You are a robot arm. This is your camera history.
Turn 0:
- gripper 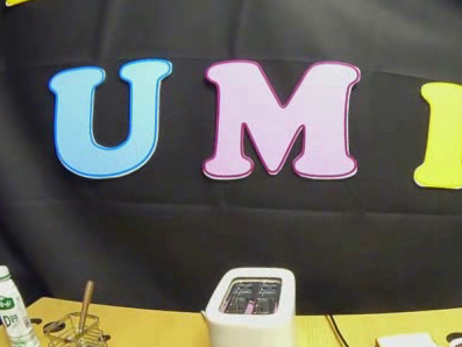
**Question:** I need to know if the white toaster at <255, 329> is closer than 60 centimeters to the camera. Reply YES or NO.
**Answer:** YES

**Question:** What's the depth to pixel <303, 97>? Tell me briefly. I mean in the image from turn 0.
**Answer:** Roughly 89.5 centimeters from the viewpoint.

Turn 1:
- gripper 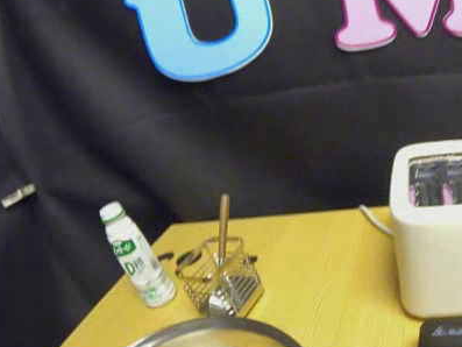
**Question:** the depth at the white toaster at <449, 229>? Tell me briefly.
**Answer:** Somewhere near 32.3 centimeters.

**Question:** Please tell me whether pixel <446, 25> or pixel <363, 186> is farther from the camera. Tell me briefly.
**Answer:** Probably pixel <363, 186>.

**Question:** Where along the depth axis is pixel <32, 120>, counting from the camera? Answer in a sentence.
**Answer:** Its depth is about 95.0 centimeters.

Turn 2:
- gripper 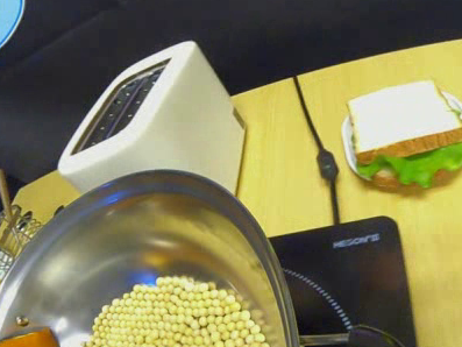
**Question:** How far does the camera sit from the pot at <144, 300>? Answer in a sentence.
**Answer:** The depth is 25.3 centimeters.

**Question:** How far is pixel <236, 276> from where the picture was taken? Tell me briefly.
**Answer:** Somewhere near 21.4 centimeters.

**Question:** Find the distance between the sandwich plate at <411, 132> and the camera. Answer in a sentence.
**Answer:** It's about 30.1 centimeters away.

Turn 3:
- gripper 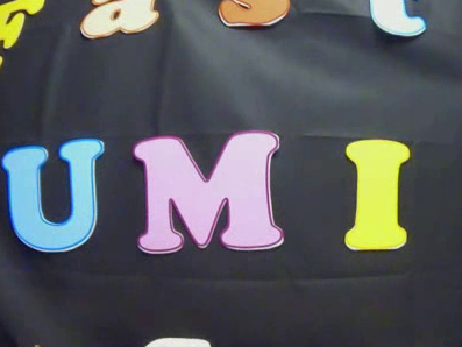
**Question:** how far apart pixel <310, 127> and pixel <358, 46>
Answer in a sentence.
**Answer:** They're about 31.2 centimeters apart.

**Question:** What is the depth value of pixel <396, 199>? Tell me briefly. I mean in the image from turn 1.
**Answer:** 39.2 centimeters from the camera.

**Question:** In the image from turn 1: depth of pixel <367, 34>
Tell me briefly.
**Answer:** Maybe 66.7 centimeters.

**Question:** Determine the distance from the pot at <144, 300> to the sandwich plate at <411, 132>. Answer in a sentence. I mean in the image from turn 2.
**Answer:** It's about 26.6 centimeters.

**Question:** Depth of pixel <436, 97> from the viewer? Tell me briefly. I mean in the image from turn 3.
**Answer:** About 94.2 centimeters from the camera.

